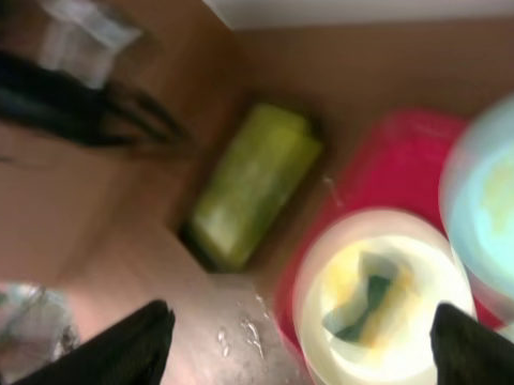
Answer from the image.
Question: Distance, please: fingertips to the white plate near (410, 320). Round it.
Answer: The fingertips are 28 cm from the white plate near (410, 320).

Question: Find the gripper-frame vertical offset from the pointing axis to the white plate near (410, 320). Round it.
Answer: The TCP, moving up or down in gripper coordinates to center on the white plate near (410, 320), needs to go 19 cm down.

